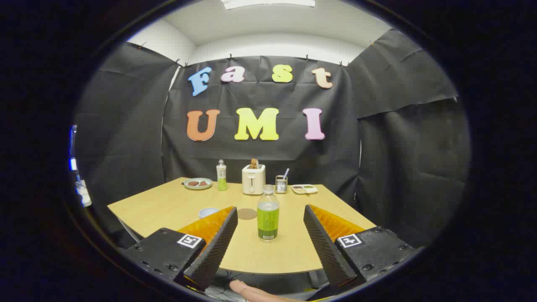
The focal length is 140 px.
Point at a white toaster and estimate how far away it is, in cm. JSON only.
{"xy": [253, 179], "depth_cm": 75.2}
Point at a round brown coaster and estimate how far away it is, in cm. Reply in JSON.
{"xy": [246, 214], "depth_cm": 50.5}
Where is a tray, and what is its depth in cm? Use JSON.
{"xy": [304, 189], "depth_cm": 80.8}
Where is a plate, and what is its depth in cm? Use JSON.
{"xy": [197, 183], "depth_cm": 81.9}
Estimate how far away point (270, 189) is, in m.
0.351
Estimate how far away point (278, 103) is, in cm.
108.2
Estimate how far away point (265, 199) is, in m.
0.338
